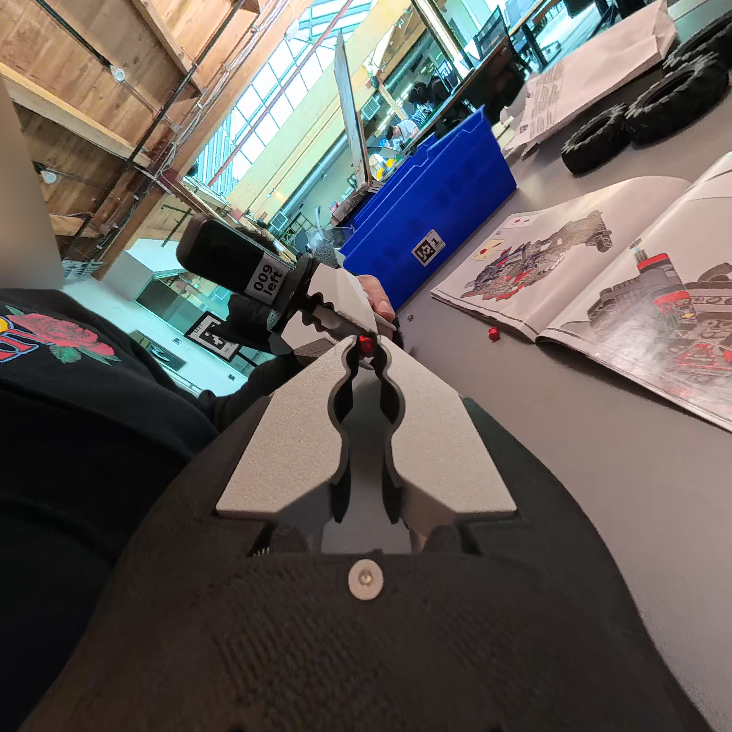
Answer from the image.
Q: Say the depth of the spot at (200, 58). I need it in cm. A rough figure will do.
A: 346cm
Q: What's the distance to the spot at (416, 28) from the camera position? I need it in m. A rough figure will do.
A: 4.63m
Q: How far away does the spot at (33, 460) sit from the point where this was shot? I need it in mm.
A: 175mm
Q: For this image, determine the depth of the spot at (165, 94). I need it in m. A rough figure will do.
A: 3.88m
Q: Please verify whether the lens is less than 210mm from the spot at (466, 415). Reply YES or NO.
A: YES
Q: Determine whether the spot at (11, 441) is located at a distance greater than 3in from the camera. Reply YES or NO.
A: YES
